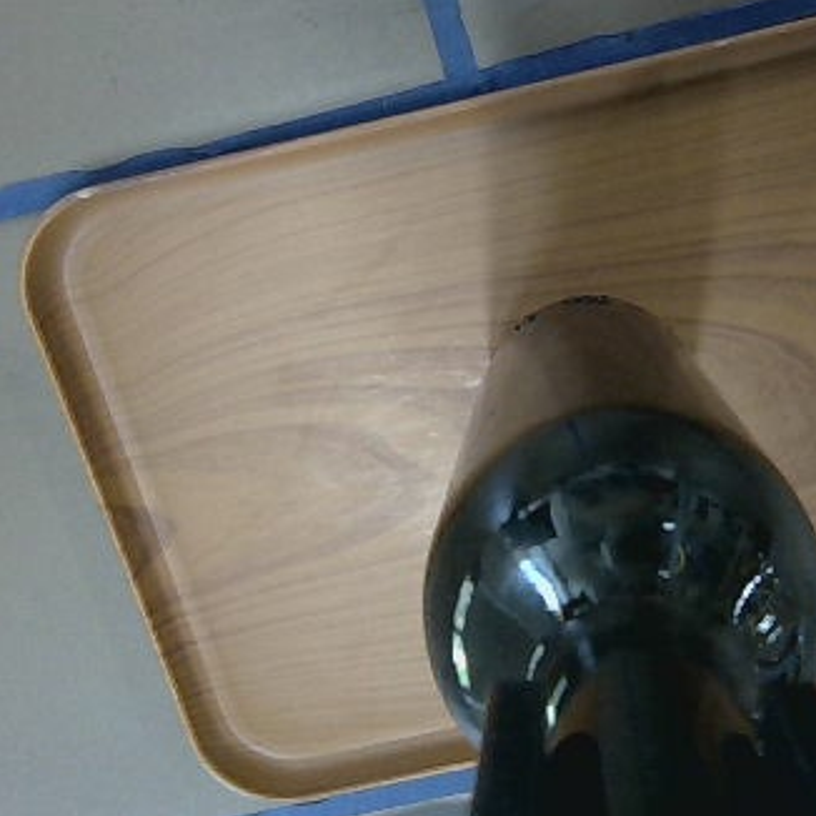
The off-center distance of the tray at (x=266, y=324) from the gripper centerline is 10.9 cm to the left.
The estimated depth of the tray from the camera is 36.8 cm.
For the arm to point straight at the tray, its up/down shift in the gripper's own frame is 3.9 cm up.
